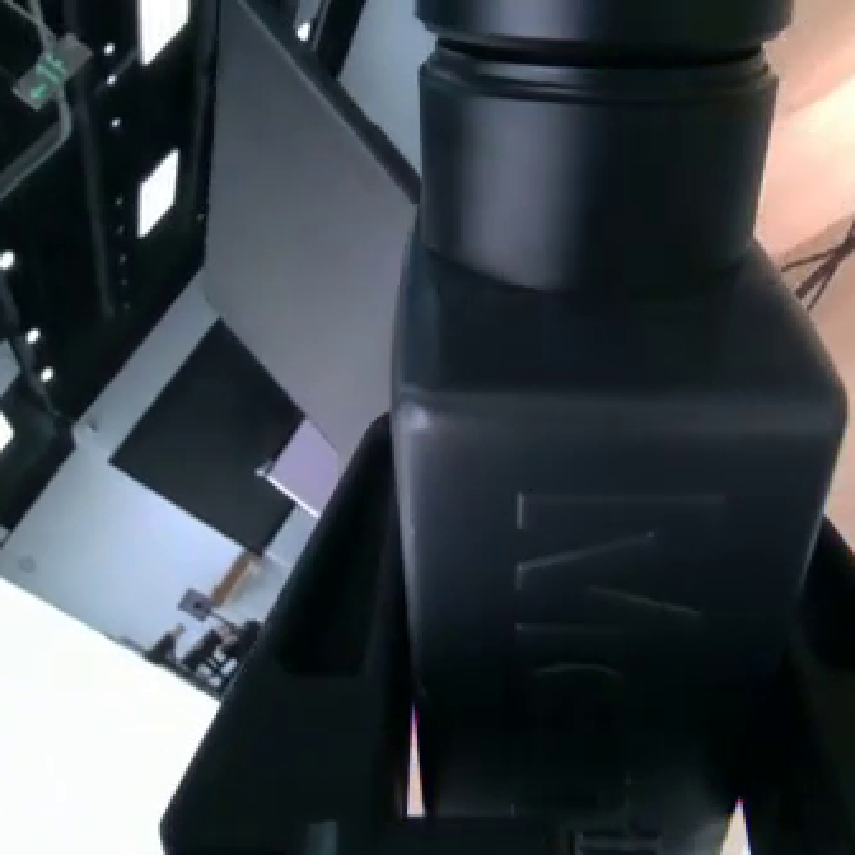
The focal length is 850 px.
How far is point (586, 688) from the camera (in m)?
0.08
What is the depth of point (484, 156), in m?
0.07
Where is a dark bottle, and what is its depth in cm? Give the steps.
Location: (622, 398)
Edge pixels: (395, 437), (841, 437)
Span in the image = 841 − 395 = 446 px
Physical span ≈ 3.4 cm
Distance = focal length × physical span ÷ span in the image = 850 × 3.4 ÷ 446 = 6.5 cm
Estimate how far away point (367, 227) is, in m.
0.46
